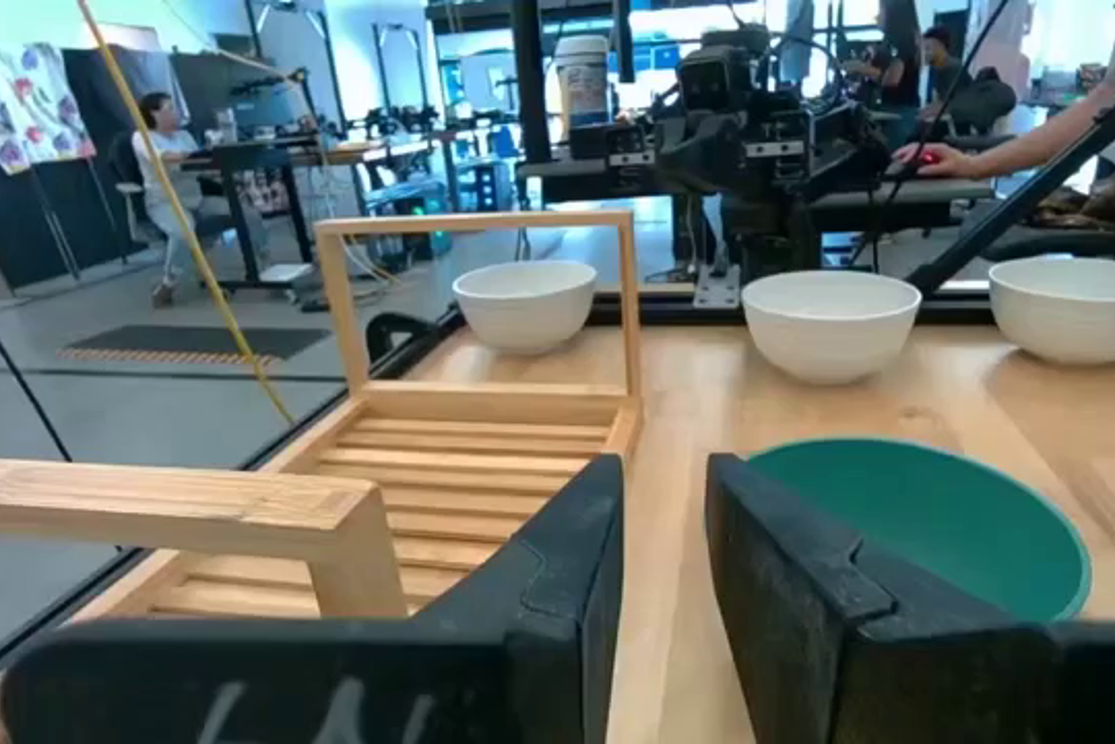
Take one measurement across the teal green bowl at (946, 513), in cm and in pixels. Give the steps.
True size ≈ 13.5 cm
Edge pixels: (810, 440), (1088, 587)
Apparent size = √((1088 - 810)² + (587 - 440)²) = 314 px
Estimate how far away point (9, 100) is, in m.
3.59
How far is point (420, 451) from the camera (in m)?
0.51
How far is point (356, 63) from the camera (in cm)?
392.9
